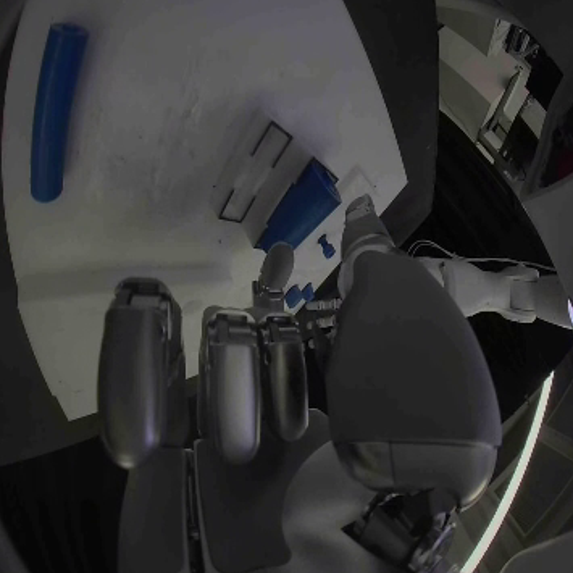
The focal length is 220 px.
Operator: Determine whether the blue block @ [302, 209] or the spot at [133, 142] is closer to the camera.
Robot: spot at [133, 142]
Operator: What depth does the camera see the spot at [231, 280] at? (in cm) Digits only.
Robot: 19.7
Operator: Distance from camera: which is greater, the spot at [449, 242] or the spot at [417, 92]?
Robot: spot at [449, 242]
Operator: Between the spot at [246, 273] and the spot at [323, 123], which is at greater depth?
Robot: spot at [246, 273]
